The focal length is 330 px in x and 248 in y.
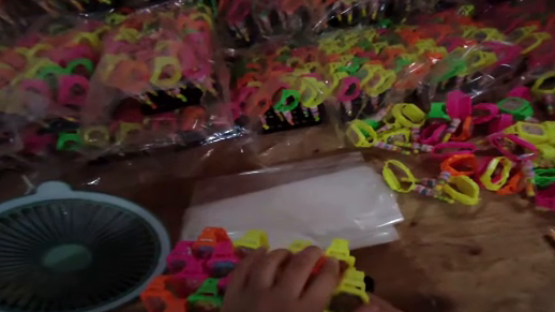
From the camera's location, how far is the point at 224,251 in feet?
1.047

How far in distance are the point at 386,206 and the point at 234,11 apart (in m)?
0.496

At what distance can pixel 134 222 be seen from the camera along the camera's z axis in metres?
0.410

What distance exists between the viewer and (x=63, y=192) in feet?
1.250

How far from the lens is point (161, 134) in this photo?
0.567 meters

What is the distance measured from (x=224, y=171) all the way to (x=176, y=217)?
0.113 m

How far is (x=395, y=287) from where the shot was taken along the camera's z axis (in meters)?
0.339

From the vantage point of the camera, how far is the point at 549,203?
340 millimetres

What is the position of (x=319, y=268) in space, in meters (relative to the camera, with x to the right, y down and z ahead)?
(0.032, 0.113, 0.245)

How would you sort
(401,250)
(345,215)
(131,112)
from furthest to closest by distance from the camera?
1. (131,112)
2. (345,215)
3. (401,250)

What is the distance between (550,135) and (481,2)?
385mm

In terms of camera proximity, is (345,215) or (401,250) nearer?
(401,250)

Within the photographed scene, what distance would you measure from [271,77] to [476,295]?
480 mm

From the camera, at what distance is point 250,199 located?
48.6 centimetres

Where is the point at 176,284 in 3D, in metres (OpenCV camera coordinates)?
(-0.089, 0.155, 0.314)

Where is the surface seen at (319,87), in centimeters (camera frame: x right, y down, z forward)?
(6.5, -13.8, 51.2)

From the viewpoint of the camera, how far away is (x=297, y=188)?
472mm

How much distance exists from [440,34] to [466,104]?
0.177 meters

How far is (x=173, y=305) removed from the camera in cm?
29.6

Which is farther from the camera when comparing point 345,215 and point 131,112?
point 131,112

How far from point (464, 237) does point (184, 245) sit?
30.8 centimetres

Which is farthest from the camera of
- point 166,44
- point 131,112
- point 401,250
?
point 131,112
